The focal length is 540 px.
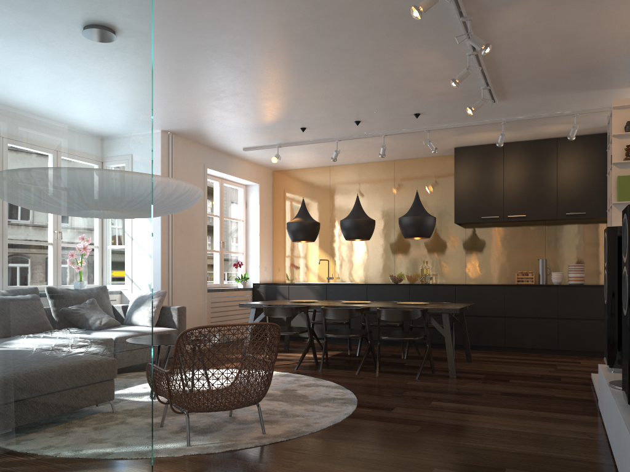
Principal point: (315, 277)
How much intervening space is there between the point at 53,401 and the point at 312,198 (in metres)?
6.77

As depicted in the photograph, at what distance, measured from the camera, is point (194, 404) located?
3099 millimetres

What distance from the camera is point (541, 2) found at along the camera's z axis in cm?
357

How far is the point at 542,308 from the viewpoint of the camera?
22.6 feet

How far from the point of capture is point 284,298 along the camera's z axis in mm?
8378

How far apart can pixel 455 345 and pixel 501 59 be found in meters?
3.97

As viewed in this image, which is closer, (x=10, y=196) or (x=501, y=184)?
(x=10, y=196)

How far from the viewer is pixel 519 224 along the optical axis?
7647 mm

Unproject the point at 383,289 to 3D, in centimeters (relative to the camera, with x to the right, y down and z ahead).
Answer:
(98, 18, 773)

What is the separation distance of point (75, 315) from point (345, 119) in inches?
175

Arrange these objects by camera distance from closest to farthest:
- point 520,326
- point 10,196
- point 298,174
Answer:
point 10,196
point 520,326
point 298,174

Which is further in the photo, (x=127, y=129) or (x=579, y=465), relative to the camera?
(x=579, y=465)

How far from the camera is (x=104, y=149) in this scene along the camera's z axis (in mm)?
2441

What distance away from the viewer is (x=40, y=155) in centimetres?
261

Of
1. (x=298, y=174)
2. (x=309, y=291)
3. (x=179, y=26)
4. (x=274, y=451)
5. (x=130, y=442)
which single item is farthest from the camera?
(x=298, y=174)

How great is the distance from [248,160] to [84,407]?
251 inches

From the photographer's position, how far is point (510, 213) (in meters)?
7.25

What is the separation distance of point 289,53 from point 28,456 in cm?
341

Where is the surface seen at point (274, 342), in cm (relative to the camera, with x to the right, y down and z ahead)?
(-25, 41, 335)

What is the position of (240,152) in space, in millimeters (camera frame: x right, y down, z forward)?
(-1070, -1802, 7850)

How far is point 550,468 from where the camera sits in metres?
2.79

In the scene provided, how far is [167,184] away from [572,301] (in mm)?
5291

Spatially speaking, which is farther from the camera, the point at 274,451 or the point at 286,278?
the point at 286,278
